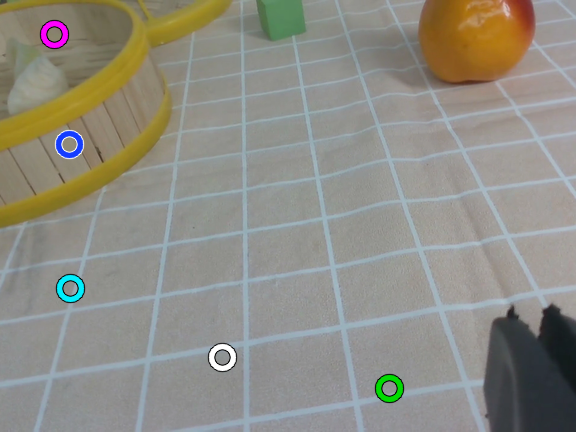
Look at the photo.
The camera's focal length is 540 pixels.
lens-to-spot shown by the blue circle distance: 36.3 cm.
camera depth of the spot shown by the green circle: 24.0 cm.
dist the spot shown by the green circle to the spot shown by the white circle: 8.3 cm.
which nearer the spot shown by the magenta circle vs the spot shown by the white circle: The spot shown by the white circle.
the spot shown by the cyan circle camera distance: 32.1 cm.
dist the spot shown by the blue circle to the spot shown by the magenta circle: 19.9 cm.
